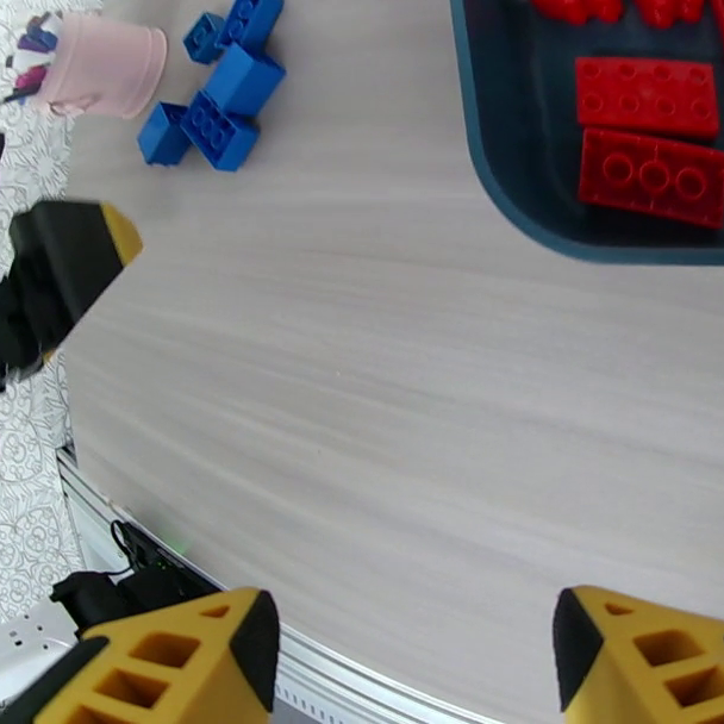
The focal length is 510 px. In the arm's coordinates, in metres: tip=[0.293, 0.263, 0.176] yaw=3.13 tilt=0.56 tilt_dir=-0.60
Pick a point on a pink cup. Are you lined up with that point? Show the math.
Pink cup: at (107, 63)
Going straight down, the gripper lands at: (586, 414)
Gap right in the image ~ -0.329 m
Gap up in the image ~ 0.254 m
Image right, in the arm's axes = (cos(yaw), sin(yaw)) = (cos(3.13), sin(3.13)) = (-1.000, 0.012)
Image up, in the arm's axes = (-sin(yaw), cos(yaw)) = (-0.012, -1.000)
Move = gap right * image right + gap up * image up = -0.329 * (-1.000, 0.012) + 0.254 * (-0.012, -1.000) = (0.326, -0.258) m
New position = tip + move = (0.293, 0.263) + (0.326, -0.258) = (0.619, 0.005) m
Length of the move = sqrt(0.326**2 + (-0.258)**2) = 0.416 m
Lined up (within 0.02 m)? 0.416 >= 0.02, so no
